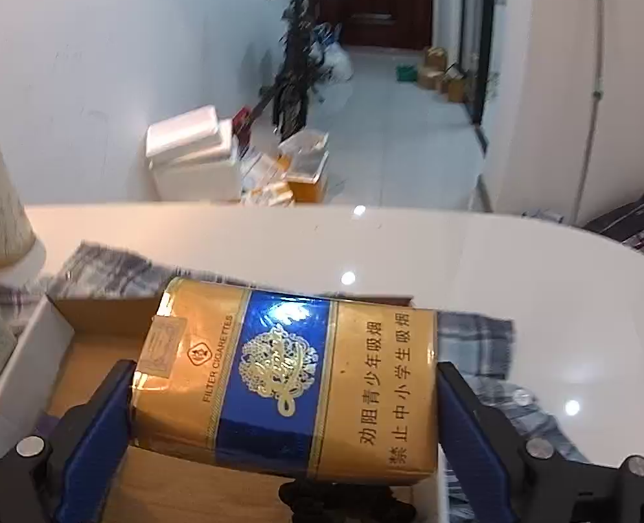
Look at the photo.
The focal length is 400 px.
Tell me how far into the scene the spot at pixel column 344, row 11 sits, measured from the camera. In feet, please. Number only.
10.9
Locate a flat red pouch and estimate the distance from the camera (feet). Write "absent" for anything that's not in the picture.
absent
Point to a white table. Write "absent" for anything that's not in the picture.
column 575, row 291
